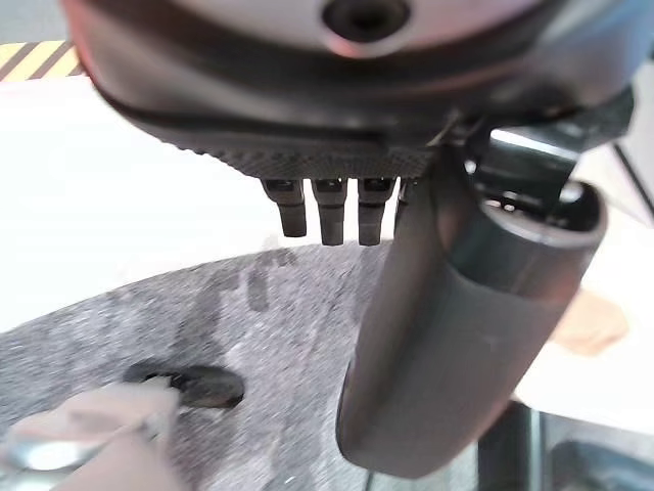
Question: Which of these is closer to the viewer: point x=581, y=94 or point x=351, y=176?
Answer: Point x=581, y=94.

